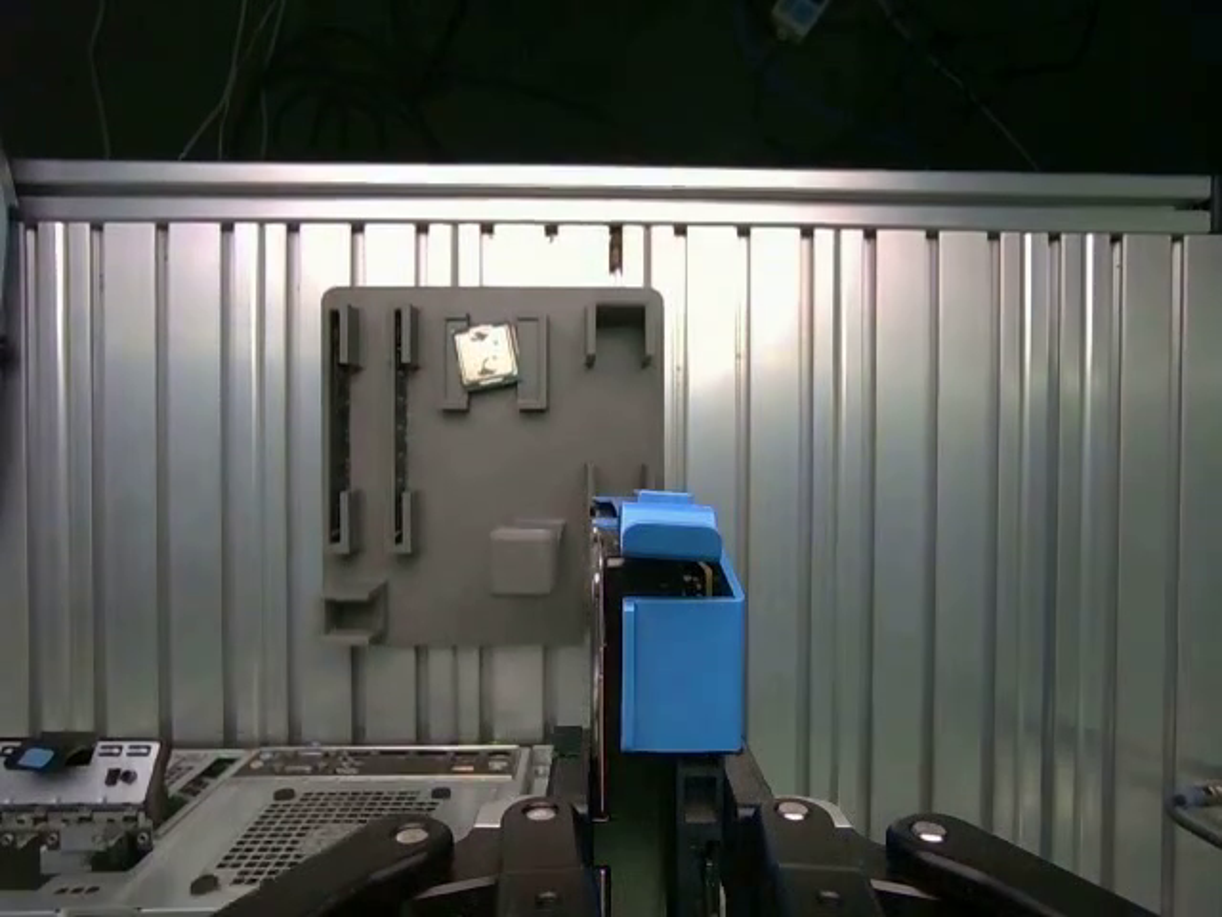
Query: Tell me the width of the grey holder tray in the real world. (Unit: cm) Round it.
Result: 20 cm
